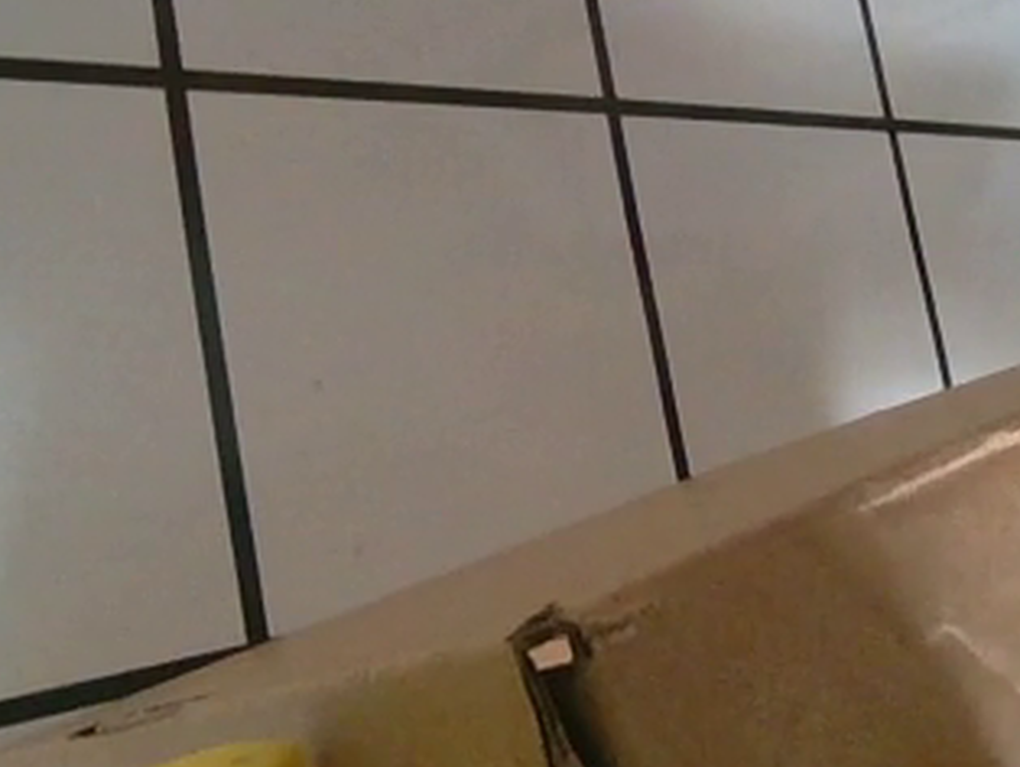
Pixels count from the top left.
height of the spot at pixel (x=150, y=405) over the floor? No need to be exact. Approx. 0cm
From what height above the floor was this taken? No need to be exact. Approx. 21cm
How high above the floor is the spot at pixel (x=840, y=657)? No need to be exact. Approx. 15cm
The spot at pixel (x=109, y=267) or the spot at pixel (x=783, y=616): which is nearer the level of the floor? The spot at pixel (x=109, y=267)
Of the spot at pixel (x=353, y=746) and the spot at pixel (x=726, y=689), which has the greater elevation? The spot at pixel (x=726, y=689)
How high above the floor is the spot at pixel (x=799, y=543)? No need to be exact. Approx. 15cm
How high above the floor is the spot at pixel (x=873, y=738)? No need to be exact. Approx. 15cm
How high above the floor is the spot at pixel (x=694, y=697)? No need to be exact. Approx. 15cm
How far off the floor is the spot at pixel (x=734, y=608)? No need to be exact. Approx. 15cm
